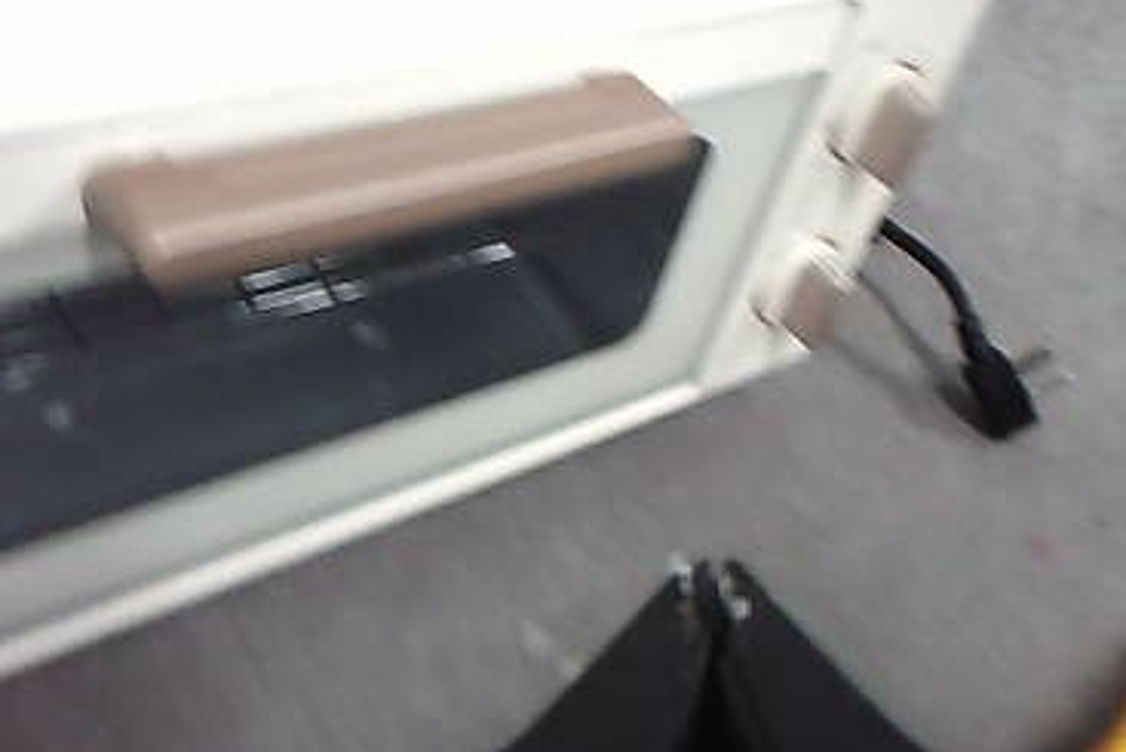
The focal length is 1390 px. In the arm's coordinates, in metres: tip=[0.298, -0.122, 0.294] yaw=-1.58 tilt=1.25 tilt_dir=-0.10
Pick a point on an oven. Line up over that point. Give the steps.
Oven: pixel (289, 173)
Where the gripper would land: below the picture
Gap right in the picture: about -0.070 m
Gap up in the picture: about 0.168 m
Picture right, in the arm's axes = (cos(yaw), sin(yaw)) = (cos(-1.58), sin(-1.58)) = (-0.009, -1.000)
Picture up, in the arm's axes = (-sin(yaw), cos(yaw)) = (1.000, -0.009)
Move = gap right * picture right + gap up * picture up = -0.070 * (-0.009, -1.000) + 0.168 * (1.000, -0.009) = (0.169, 0.068) m
New position = tip + move = (0.298, -0.122) + (0.169, 0.068) = (0.467, -0.054) m
Length of the move = sqrt(0.169^2 + 0.068^2) = 0.182 m
Lined up to begin with (within 0.02 m)? 0.182 >= 0.02, so no
